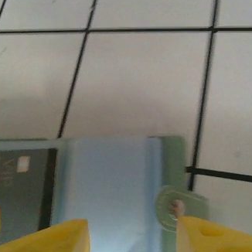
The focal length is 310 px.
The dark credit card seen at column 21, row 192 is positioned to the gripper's left.
